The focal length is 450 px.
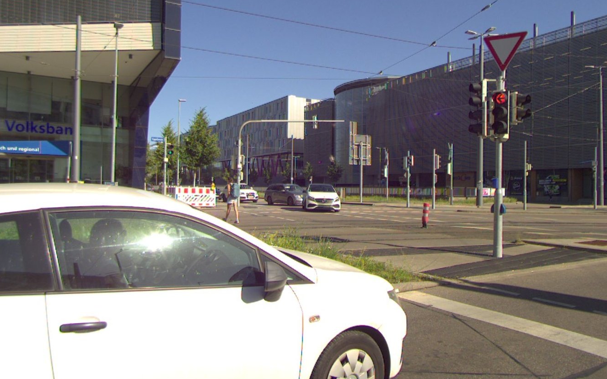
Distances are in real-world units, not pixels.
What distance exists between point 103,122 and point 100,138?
111 centimetres

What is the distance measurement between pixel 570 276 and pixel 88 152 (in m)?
36.2

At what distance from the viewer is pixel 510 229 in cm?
1404

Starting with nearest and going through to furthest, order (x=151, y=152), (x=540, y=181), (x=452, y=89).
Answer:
(x=151, y=152), (x=540, y=181), (x=452, y=89)

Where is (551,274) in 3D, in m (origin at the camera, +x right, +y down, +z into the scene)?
(3.93, 1.29, 7.40)

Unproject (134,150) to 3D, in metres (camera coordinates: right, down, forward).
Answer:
(-11.90, -2.63, 31.00)

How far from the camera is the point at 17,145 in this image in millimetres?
27297

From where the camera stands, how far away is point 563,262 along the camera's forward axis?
8.56 m

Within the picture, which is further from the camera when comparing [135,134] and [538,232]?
[135,134]

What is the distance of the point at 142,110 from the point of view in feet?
100

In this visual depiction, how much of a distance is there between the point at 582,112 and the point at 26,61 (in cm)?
6465

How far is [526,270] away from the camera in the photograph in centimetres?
768

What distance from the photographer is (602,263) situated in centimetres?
849

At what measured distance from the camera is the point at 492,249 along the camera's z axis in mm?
9293

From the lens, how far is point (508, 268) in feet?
25.6

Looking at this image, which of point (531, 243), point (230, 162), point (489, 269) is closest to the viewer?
point (489, 269)

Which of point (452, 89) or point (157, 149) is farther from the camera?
point (452, 89)

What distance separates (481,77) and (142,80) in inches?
1113

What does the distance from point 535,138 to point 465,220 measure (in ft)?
188

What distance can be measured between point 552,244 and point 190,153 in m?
29.7

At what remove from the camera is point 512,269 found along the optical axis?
7.66m

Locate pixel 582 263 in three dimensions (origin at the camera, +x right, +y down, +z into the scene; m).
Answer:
(5.10, 1.28, 8.55)

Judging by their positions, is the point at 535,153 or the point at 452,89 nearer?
the point at 535,153
